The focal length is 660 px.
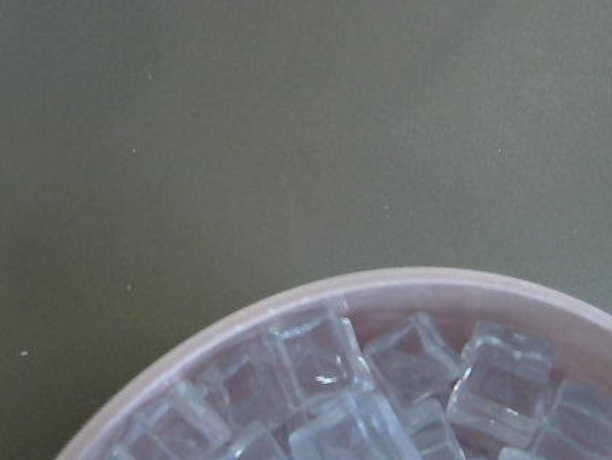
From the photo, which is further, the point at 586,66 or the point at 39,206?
the point at 586,66

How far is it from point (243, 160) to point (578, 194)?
0.138 meters

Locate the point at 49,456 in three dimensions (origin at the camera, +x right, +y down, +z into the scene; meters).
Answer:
(-0.084, 0.074, 0.214)

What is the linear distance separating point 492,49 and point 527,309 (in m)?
0.138

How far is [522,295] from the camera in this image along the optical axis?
167 mm

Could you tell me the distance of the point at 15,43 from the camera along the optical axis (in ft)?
0.733

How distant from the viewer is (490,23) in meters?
0.273

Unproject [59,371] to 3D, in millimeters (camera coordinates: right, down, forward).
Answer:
(-82, 47, 217)

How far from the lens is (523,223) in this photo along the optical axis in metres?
0.267

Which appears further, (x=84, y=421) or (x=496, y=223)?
(x=496, y=223)

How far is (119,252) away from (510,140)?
0.519 ft

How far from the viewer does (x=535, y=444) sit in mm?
181

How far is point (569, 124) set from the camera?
27.7cm

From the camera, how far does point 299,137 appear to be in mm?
247

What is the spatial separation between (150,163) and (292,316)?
0.298ft

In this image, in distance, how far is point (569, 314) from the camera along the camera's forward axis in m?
0.168

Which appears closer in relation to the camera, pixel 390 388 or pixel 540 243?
pixel 390 388

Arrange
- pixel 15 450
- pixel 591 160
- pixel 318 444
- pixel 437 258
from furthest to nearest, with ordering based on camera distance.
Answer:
pixel 591 160 > pixel 437 258 > pixel 15 450 > pixel 318 444

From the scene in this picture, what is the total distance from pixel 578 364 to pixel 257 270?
10.8 cm

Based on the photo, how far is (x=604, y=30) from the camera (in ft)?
0.939

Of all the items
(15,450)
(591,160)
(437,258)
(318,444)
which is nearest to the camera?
(318,444)

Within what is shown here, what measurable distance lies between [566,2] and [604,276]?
115 mm

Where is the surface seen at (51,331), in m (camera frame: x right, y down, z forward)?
(-0.085, 0.034, 0.218)
